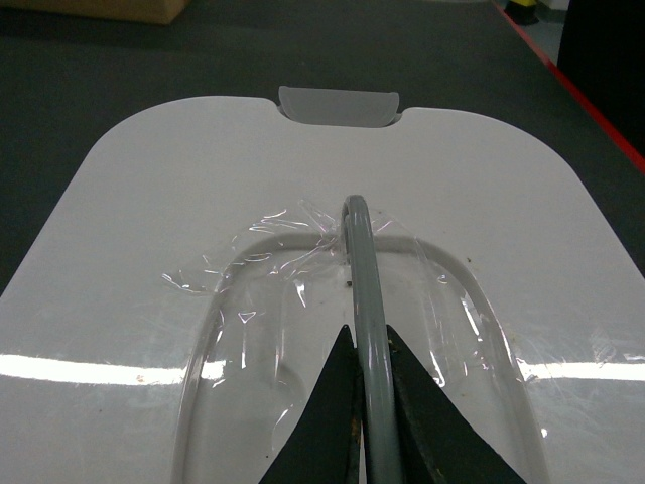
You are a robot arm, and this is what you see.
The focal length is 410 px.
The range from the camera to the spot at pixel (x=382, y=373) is 7.8 cm.
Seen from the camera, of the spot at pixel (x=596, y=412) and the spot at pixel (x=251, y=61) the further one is the spot at pixel (x=251, y=61).
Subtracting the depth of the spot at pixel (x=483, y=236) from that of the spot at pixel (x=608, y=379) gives -3.5 cm.
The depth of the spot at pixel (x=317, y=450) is 6.3 cm.
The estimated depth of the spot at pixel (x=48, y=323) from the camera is 12.8 cm.
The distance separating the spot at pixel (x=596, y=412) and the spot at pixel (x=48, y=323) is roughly 17.0 cm.
